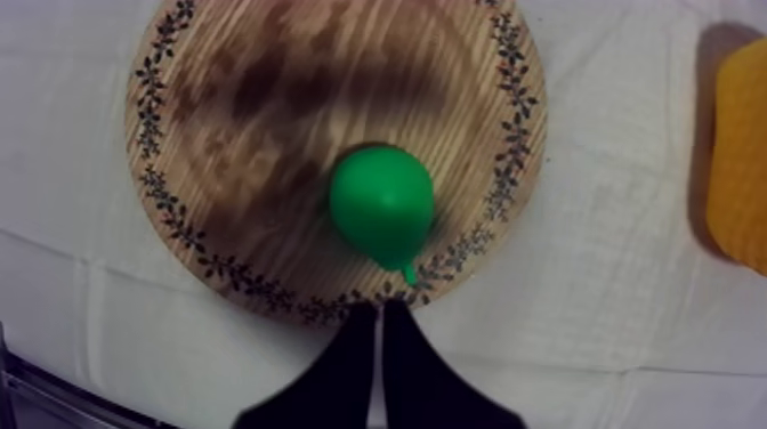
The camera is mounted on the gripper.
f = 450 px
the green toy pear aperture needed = 2.4 inches
